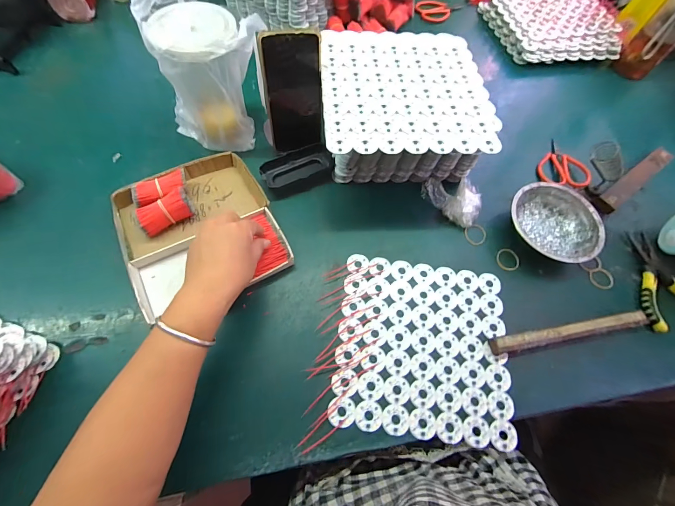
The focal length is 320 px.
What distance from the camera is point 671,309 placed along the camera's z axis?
416 millimetres

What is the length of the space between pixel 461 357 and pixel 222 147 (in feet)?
1.493

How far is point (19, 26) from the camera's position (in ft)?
1.934

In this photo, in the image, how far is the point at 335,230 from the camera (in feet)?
1.530

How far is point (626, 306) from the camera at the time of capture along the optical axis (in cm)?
43.0

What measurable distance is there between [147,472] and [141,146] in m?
0.462

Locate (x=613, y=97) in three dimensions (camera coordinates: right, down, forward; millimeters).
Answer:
(604, -340, 691)

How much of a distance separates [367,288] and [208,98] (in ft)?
1.095

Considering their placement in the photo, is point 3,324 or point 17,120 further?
point 17,120

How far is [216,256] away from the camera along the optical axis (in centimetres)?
32.2

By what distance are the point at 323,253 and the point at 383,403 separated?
203 millimetres

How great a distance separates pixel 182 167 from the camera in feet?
1.488

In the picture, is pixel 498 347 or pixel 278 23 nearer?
pixel 498 347

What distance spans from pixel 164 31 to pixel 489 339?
0.540 m

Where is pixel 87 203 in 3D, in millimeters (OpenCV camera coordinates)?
(-353, -69, 447)

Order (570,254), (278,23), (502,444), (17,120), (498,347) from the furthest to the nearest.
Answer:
(278,23) → (17,120) → (570,254) → (498,347) → (502,444)

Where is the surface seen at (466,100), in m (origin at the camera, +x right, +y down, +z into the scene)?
(0.172, -0.202, 0.420)

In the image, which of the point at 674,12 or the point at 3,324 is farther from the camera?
the point at 674,12

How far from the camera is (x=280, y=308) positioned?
1.330ft

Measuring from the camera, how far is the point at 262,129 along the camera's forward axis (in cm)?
53.2

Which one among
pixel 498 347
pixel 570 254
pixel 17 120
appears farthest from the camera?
pixel 17 120

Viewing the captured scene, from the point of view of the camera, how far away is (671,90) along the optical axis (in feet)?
2.158

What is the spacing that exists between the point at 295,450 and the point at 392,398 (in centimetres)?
11.8
